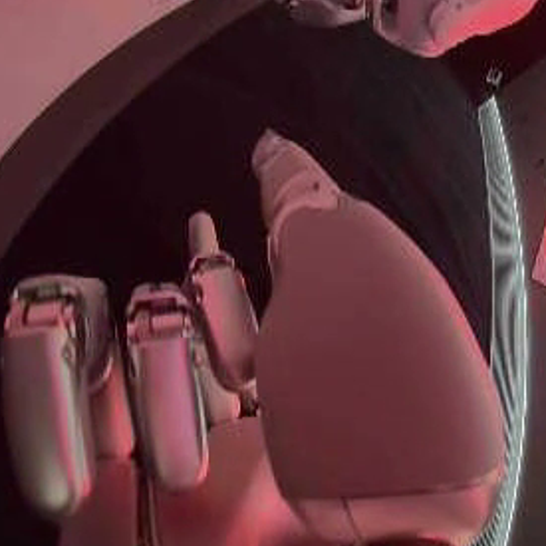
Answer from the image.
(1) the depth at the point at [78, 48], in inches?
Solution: Approximately 6.0 in
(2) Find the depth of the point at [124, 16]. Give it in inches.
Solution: Approximately 6.9 in
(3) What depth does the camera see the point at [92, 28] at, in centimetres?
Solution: Approximately 15.1 cm
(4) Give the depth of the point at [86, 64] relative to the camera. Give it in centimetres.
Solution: Approximately 17.2 cm
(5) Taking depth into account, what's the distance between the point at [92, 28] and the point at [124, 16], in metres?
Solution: Approximately 0.037 m
